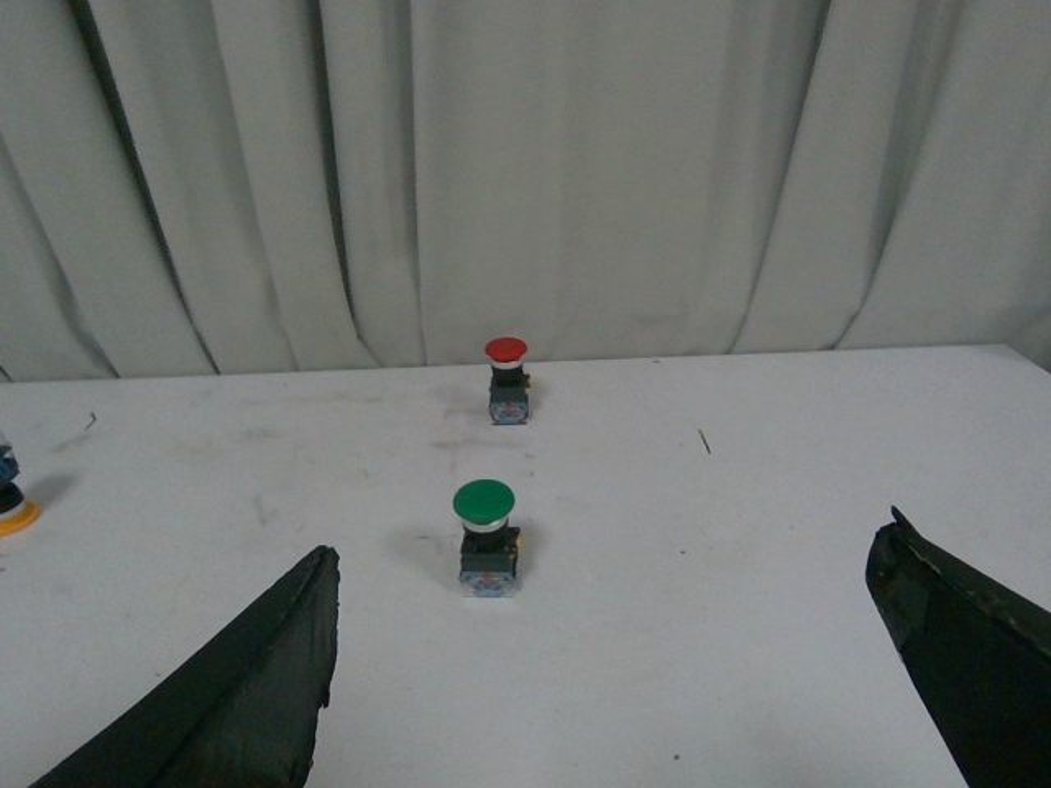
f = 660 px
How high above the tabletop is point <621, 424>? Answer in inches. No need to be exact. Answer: roughly 0 in
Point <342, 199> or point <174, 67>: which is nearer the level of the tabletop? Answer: point <342, 199>
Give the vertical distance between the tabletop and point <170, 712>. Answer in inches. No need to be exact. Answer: roughly 11 in
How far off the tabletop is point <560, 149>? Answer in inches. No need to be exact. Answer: roughly 9 in
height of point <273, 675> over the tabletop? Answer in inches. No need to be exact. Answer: roughly 10 in
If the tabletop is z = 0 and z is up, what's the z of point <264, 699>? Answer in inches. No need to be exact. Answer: roughly 10 in
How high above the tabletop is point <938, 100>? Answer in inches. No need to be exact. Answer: roughly 10 in
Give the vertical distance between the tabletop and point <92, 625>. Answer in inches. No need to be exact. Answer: roughly 0 in
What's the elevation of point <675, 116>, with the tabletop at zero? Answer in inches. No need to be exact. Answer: roughly 10 in
